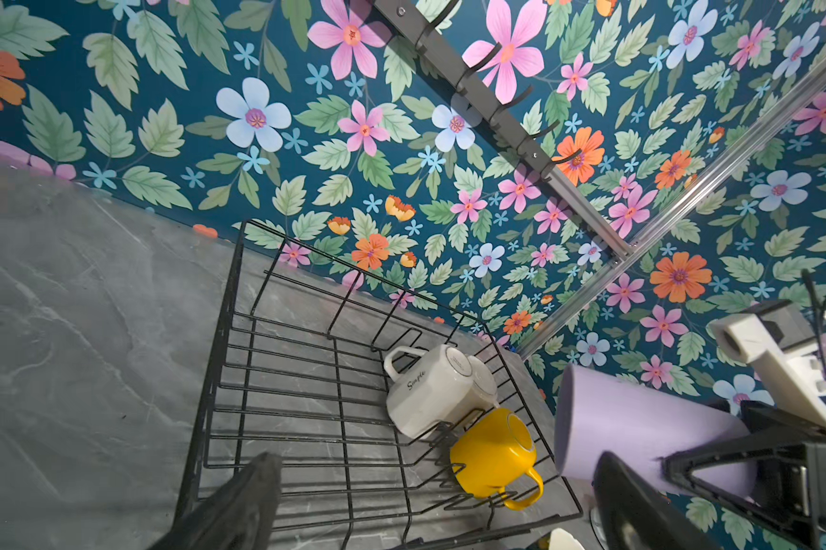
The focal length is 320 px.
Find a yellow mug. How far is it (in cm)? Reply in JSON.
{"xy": [493, 455], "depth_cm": 40.9}
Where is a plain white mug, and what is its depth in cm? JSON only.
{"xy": [445, 385], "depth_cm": 39.7}
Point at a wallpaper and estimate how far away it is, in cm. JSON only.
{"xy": [814, 199], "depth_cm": 62.8}
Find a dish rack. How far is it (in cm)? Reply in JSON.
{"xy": [376, 502], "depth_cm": 37.2}
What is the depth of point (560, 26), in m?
0.479
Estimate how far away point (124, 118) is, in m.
0.398
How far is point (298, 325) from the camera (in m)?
0.478
